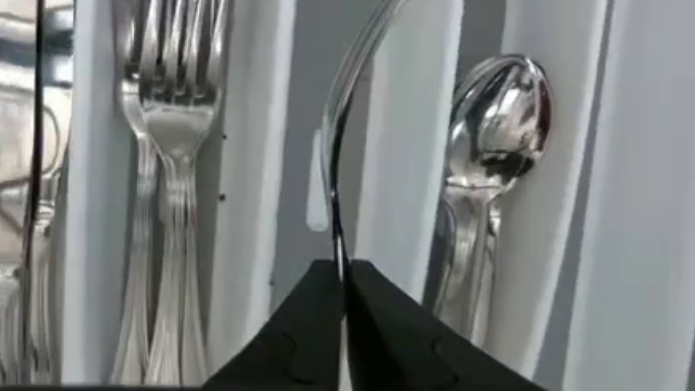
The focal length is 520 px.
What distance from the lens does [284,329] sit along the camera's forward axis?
0.072m

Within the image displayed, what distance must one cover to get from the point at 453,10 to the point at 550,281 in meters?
0.119

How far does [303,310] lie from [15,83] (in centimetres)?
14.0

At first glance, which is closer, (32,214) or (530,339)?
(32,214)

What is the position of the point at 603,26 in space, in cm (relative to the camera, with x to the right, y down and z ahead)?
(10.6, -7.1, 22.7)

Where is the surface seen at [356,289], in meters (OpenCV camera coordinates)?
(0.001, 0.016, 0.090)

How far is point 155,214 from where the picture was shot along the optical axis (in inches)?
6.77

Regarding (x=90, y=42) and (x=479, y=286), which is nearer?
(x=90, y=42)

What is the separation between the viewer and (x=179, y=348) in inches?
7.34

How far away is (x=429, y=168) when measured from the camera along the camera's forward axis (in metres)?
0.191

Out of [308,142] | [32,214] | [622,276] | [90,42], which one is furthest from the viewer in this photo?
[622,276]

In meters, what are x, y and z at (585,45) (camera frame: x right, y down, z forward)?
(0.090, -0.058, 0.207)

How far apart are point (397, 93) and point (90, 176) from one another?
11.4cm

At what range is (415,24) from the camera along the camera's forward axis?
18.9 cm

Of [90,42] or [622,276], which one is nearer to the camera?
[90,42]

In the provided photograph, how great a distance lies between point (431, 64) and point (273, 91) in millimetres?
58

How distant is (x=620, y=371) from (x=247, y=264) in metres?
0.176

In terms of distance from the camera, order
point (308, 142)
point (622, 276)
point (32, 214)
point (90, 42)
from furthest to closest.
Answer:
point (622, 276), point (308, 142), point (32, 214), point (90, 42)

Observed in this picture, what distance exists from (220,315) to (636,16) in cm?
20.8

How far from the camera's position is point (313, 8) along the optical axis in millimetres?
200

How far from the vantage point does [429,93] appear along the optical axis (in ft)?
0.619

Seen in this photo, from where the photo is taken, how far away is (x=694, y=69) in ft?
0.726

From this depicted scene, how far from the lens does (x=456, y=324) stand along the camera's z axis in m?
0.223
